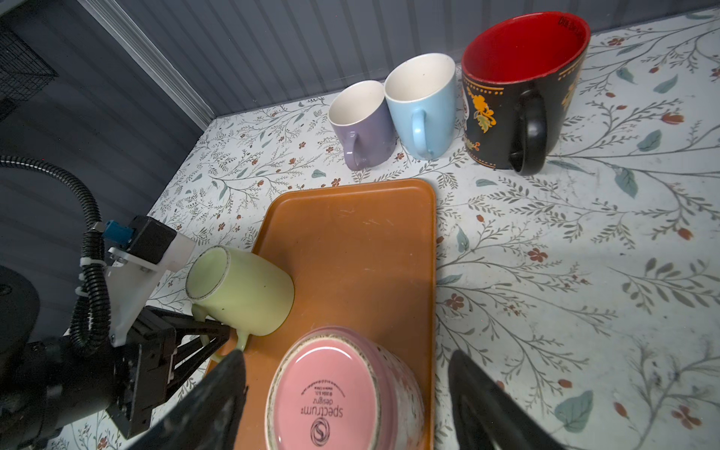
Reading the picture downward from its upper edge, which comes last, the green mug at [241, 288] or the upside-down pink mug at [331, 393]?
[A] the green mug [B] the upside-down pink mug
[B] the upside-down pink mug
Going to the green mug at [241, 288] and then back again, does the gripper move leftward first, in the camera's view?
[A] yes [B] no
[A] yes
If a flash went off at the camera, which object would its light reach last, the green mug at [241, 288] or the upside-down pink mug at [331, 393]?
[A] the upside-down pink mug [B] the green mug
[B] the green mug
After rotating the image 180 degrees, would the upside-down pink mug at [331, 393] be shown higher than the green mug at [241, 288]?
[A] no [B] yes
[B] yes
